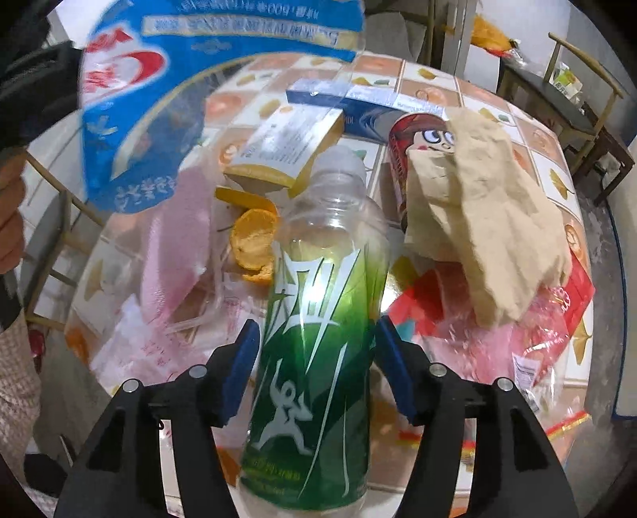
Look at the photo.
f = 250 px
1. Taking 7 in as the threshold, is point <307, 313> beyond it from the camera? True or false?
False.
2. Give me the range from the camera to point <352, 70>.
I'd say 0.312 m.
